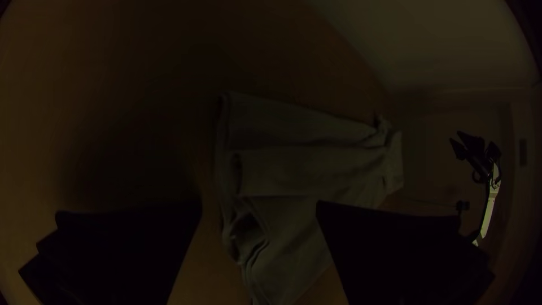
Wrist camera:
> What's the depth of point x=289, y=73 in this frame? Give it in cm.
18.6 centimeters
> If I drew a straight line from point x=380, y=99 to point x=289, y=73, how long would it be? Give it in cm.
52.3 centimeters
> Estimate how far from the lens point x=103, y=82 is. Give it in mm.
76 millimeters
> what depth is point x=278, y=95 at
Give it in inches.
6.7 inches
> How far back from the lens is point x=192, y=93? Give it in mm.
115 millimeters
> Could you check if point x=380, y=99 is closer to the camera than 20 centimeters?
no
